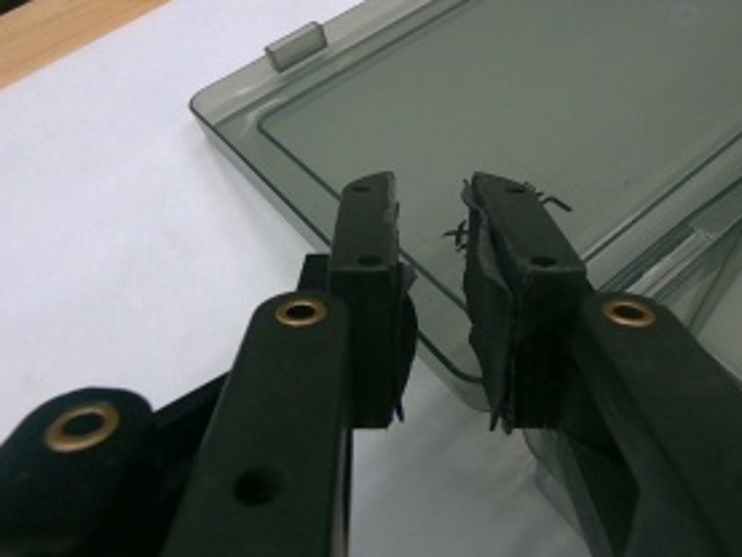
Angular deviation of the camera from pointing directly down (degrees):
33
